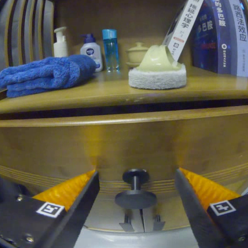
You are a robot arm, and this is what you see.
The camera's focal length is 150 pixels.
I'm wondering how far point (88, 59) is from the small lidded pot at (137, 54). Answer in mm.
136 millimeters
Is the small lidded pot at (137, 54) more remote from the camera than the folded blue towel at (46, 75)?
yes
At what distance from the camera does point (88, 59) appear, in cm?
27.4 centimeters
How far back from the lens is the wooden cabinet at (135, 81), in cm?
16.5 centimeters
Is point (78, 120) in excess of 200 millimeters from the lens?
no
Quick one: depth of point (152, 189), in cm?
14.6 centimeters
